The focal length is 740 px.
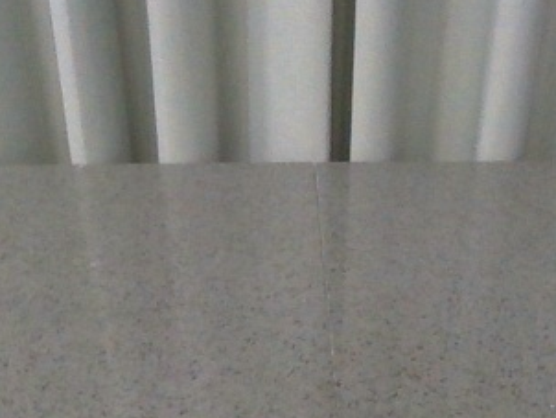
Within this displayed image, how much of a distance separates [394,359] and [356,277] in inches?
3.66

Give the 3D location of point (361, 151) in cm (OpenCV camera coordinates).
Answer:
(7.8, -5.2, 69.8)

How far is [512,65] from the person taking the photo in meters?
0.66

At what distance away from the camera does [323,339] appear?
0.41 m

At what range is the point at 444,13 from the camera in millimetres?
663

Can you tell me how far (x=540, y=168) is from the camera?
2.139 feet

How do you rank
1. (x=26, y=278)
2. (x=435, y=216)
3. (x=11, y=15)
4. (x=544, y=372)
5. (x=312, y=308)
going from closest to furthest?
1. (x=544, y=372)
2. (x=312, y=308)
3. (x=26, y=278)
4. (x=435, y=216)
5. (x=11, y=15)

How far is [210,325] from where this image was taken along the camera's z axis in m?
0.42

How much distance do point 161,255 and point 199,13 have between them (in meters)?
0.25

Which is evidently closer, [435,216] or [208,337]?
[208,337]

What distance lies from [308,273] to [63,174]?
272mm

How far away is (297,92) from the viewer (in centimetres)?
67.7

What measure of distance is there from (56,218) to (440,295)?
29.5 centimetres

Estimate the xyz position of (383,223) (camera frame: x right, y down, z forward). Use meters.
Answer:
(0.078, 0.012, 0.547)

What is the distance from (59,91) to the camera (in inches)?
28.01

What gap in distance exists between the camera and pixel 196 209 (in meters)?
0.57

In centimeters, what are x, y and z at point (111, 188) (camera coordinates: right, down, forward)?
(-13.8, -1.6, 61.2)

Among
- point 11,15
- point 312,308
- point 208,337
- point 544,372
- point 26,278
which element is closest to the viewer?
point 544,372

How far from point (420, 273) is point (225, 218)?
0.16 m

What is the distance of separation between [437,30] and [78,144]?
33.9cm

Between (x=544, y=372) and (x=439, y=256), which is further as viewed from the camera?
(x=439, y=256)

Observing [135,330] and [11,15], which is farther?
[11,15]

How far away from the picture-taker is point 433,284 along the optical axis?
465 mm
